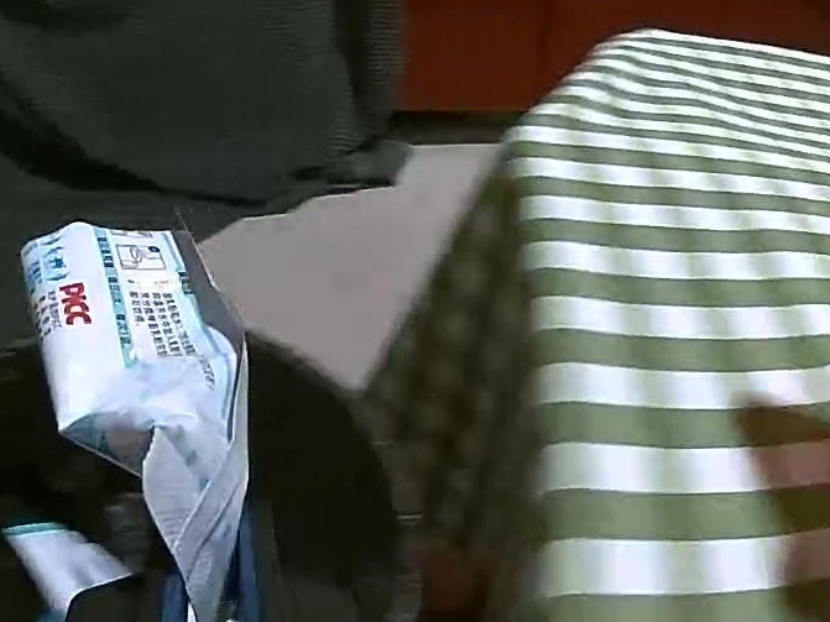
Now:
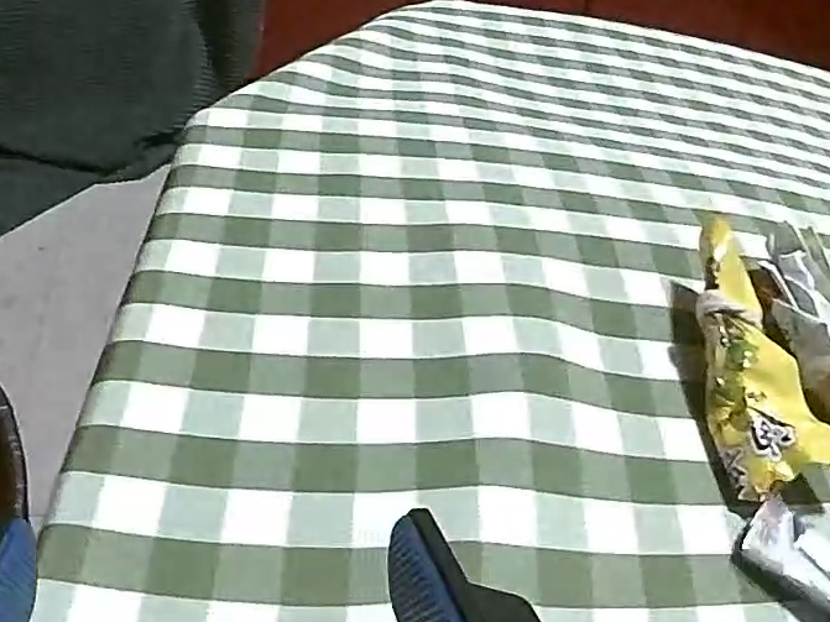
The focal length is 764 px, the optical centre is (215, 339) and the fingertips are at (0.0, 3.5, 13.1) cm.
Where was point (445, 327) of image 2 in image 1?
[792, 312]
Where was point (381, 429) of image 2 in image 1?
[777, 395]
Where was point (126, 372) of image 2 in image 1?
[571, 355]
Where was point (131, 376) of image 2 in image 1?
[577, 359]
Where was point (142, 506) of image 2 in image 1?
[628, 468]
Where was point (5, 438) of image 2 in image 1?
[370, 438]
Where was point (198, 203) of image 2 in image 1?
[557, 209]
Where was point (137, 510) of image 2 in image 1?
[625, 472]
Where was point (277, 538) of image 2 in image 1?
[735, 485]
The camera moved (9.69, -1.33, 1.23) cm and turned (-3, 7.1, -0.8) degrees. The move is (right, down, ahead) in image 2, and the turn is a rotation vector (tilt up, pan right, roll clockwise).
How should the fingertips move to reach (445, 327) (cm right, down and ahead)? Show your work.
Match in image 1: (792, 312)
Lens distortion: too large to triangulate
Estimated depth ~ 20.3 cm
Right of the camera ~ 6.3 cm
Down from the camera ~ -0.3 cm
Offset = (right, down, depth) - fingertips = (6.3, -0.3, 20.3) - (0.0, 3.5, 13.1) = (6.3, -3.8, 7.2) cm
Would closing now pinch that exact spot? no
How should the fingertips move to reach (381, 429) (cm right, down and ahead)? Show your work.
Match in image 1: (777, 395)
Lens distortion: too large to triangulate
Estimated depth ~ 18.1 cm
Right of the camera = (x - centre x) * depth / focal length = (381 - 215) * 18.1 / 764 = 3.9 cm
Down from the camera = (y - centre y) * depth / focal length = (429 - 339) * 18.1 / 764 = 2.1 cm
Offset = (right, down, depth) - fingertips = (3.9, 2.1, 18.1) - (0.0, 3.5, 13.1) = (3.9, -1.4, 5.0) cm
Would closing now pinch that exact spot? no
